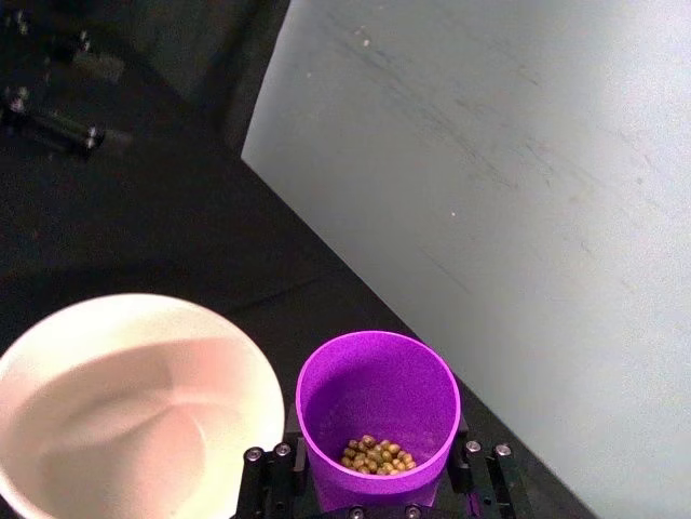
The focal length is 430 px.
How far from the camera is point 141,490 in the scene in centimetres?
23.2

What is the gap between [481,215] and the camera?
0.71 metres

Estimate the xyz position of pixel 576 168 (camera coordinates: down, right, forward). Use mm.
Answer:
(-135, 340, 620)

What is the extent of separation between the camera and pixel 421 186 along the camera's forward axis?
76.3 cm

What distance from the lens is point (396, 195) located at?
795mm

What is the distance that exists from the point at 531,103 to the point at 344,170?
0.36m

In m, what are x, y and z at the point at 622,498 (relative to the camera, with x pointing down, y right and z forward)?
(0.383, 0.445, 0.675)

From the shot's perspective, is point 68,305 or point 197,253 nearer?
point 68,305

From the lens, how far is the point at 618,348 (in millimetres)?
635

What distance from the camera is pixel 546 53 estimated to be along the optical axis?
0.61m

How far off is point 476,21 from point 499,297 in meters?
0.45

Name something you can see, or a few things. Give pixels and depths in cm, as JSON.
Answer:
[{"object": "cup", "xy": [378, 416], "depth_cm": 17.0}, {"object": "wide pinkish-white bowl", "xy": [130, 403], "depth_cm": 26.1}]

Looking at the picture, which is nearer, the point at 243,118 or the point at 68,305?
the point at 68,305

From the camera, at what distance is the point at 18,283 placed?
0.30m

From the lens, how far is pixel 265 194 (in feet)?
1.82

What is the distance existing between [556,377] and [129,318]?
67.2 cm

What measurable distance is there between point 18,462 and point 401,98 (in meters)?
0.72

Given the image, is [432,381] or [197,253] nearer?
[432,381]
